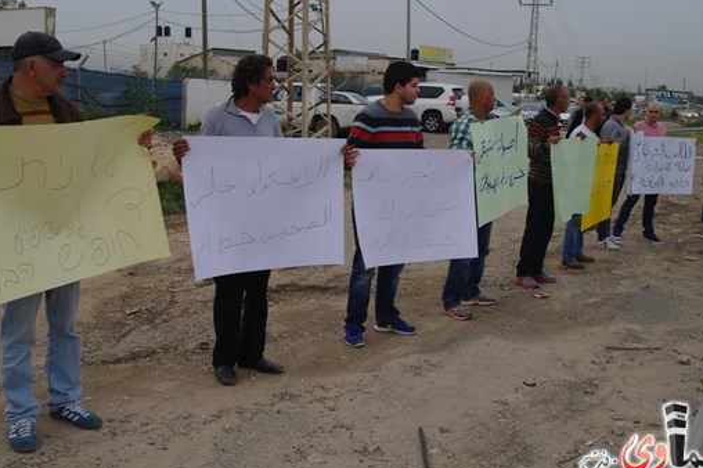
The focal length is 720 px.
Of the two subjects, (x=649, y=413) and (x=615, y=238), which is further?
(x=615, y=238)

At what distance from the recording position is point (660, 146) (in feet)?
29.8

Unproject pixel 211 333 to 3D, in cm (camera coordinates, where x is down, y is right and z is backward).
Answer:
(73, -103, -527)

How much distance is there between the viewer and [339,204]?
4.56 metres

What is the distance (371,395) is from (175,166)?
24.9 ft

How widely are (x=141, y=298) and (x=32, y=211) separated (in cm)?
299

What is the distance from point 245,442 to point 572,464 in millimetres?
1614

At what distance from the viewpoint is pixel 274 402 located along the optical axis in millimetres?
4094

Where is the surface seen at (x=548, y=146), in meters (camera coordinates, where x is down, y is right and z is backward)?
(-0.78, 1.75, -6.36)

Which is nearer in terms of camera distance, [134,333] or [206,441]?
[206,441]

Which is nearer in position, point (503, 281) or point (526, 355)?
point (526, 355)

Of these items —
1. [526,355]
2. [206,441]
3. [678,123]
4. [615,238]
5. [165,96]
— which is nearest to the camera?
[206,441]

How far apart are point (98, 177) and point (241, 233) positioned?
0.89 metres

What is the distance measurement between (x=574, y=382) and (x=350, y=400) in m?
1.47

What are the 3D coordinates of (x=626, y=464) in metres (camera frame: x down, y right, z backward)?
(0.96, 1.15, -3.02)

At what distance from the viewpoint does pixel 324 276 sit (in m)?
6.98

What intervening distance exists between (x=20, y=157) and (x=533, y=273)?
4.86 metres

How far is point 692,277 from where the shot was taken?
296 inches

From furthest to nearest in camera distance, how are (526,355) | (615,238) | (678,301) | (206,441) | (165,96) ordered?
1. (165,96)
2. (615,238)
3. (678,301)
4. (526,355)
5. (206,441)

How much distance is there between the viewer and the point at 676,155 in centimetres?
931

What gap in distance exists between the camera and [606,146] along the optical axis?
7.69 metres

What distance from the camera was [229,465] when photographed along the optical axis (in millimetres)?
3393

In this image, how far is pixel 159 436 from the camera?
364cm
